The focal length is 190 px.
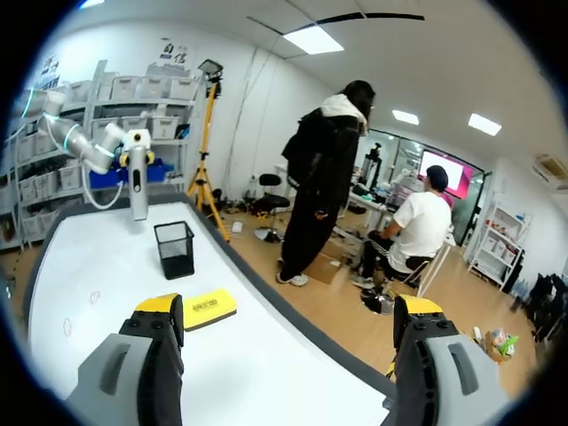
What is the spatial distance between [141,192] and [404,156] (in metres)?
5.549

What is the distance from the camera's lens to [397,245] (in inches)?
48.20

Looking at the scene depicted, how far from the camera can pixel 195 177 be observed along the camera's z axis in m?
1.978

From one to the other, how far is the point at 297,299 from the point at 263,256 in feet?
1.956

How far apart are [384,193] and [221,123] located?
92.87 inches

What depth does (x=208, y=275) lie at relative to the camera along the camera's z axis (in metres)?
0.368

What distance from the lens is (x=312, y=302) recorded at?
54.15 inches

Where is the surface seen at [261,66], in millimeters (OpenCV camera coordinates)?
(-442, -2437, 2271)

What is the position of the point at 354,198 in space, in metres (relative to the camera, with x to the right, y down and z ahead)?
(0.650, -0.187, 1.768)

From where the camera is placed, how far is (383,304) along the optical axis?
1380 millimetres

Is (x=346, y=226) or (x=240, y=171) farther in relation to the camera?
(x=346, y=226)

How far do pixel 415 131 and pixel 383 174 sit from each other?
5.423 feet

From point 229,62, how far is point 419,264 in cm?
327.0

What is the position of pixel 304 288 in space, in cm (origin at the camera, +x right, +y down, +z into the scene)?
(13.6, 60.8, 150.7)

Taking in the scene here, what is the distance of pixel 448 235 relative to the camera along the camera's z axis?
1268 millimetres

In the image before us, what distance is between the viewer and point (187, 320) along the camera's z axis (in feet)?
0.757

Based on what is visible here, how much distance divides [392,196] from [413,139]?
4106mm

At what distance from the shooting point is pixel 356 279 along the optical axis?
5.436 ft

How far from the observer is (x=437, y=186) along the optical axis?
1043 millimetres

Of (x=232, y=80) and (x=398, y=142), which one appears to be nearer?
(x=232, y=80)

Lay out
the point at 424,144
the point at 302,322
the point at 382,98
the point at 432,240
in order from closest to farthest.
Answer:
the point at 302,322 < the point at 432,240 < the point at 382,98 < the point at 424,144

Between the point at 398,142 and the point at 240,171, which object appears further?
the point at 398,142

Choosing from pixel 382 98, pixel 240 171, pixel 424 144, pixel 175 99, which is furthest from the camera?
pixel 424 144
